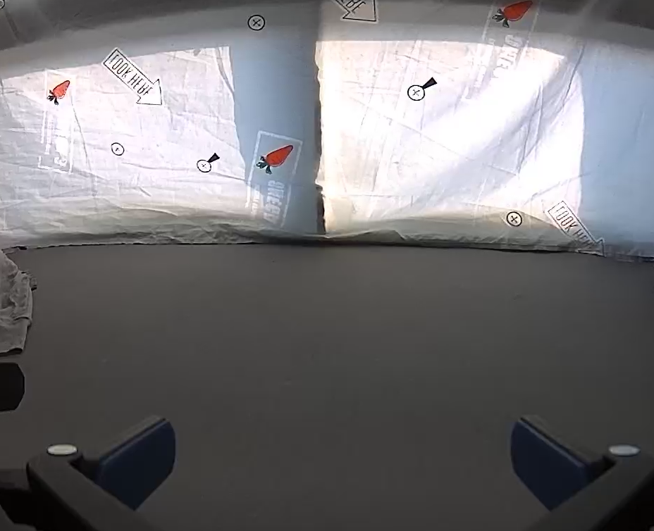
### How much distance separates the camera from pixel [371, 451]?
47.6 centimeters.

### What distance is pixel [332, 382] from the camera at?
58.2 centimeters.

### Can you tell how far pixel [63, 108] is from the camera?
96.5 centimeters.

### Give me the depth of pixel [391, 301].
75.8 centimeters.

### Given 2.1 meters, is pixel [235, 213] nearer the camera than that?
Yes.

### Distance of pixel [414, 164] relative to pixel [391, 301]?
28.7 centimeters.

